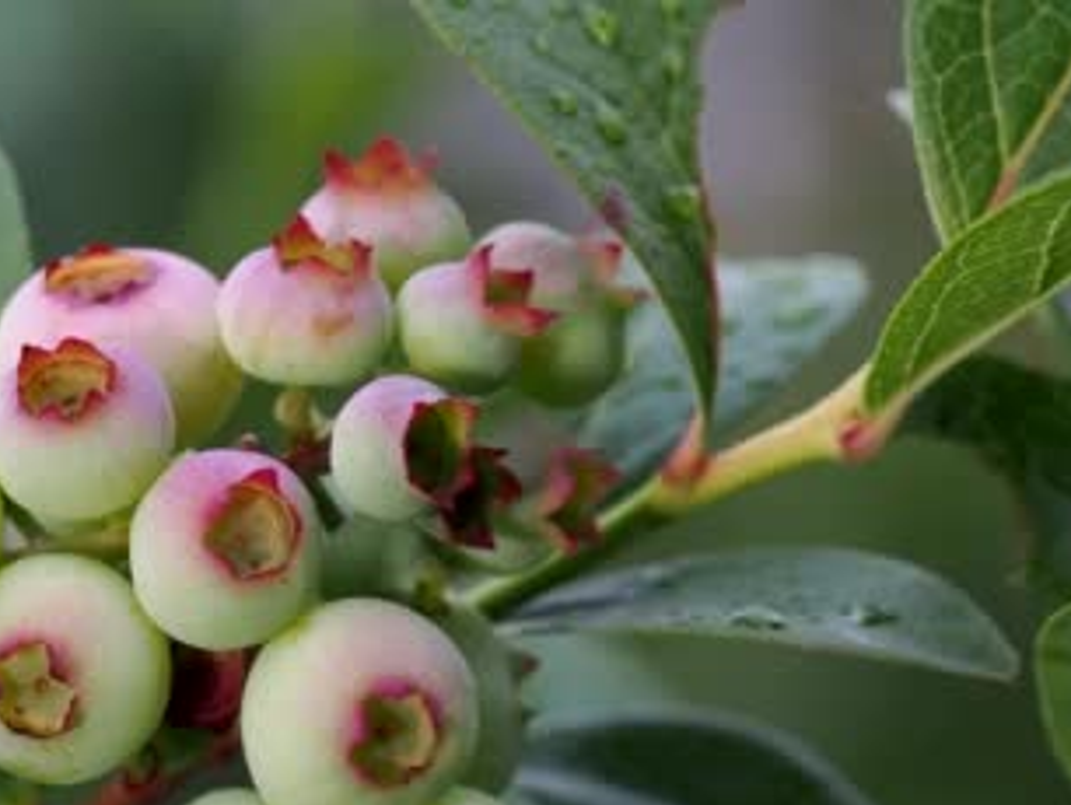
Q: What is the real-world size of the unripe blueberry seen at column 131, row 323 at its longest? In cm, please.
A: Around 1.1 cm.
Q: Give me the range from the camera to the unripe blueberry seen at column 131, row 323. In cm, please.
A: Around 18.9 cm.
